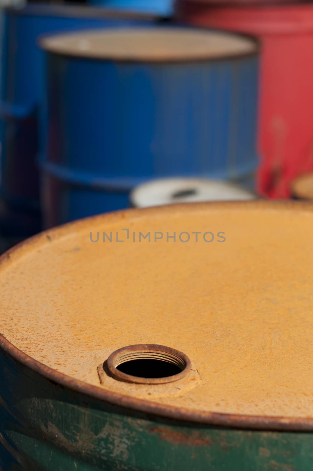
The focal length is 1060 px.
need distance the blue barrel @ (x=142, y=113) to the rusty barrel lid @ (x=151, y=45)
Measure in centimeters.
About 52.9 centimeters apart.
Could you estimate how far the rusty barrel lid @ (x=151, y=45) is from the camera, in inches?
Looks like 113.6 inches.
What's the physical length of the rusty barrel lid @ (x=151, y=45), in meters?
About 0.577 meters, I think.
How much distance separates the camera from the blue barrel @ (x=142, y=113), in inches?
Looks like 95.0 inches.
